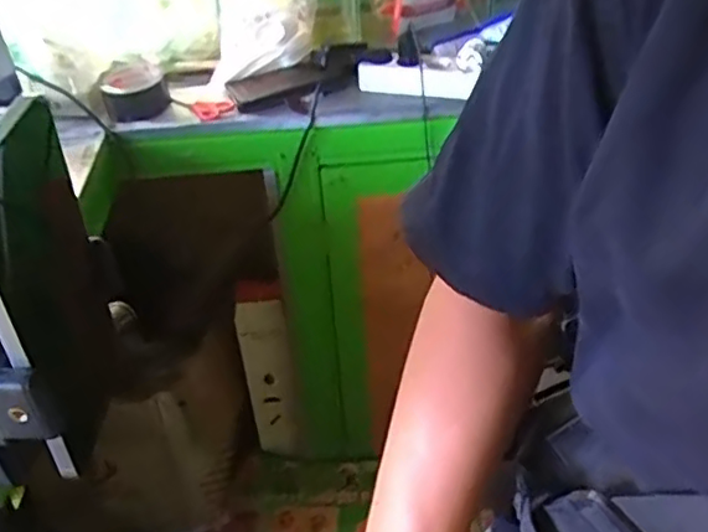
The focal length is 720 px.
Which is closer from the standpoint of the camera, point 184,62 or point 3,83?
point 3,83

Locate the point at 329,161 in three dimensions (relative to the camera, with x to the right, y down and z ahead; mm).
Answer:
(-37, -153, 1047)

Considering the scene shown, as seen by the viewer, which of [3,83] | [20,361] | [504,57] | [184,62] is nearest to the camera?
[20,361]

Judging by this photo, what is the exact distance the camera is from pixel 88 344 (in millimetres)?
1145

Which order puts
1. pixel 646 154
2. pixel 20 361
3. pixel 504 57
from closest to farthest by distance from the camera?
pixel 646 154
pixel 20 361
pixel 504 57

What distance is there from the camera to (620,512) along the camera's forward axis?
30.6cm

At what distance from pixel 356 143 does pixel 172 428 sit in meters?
0.632

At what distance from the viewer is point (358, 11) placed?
116.5 cm

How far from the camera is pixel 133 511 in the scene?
4.112 feet

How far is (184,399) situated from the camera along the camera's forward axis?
4.243ft

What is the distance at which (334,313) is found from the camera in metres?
1.326

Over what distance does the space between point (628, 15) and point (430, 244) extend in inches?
7.06

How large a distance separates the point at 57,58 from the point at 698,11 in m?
0.970

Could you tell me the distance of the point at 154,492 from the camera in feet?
4.216

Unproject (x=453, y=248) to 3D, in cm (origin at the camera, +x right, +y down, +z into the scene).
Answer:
(5.3, -0.9, 38.4)

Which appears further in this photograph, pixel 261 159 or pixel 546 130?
pixel 261 159

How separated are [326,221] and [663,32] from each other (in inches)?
36.73

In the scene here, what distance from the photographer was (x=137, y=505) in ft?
4.136

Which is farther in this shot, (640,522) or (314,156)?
(314,156)

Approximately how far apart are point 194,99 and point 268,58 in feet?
0.408

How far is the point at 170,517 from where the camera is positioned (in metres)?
1.336

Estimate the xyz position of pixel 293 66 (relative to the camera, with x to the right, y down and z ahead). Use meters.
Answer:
(-0.092, -0.301, 1.071)

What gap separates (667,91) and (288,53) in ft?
2.902
